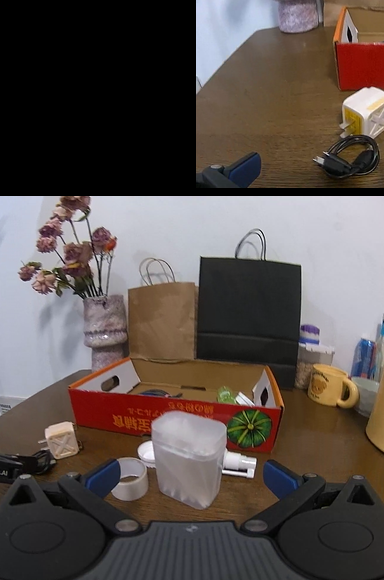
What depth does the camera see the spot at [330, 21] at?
527 mm
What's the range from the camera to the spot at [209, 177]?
85 mm
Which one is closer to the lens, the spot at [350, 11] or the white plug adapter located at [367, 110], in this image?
The white plug adapter located at [367, 110]
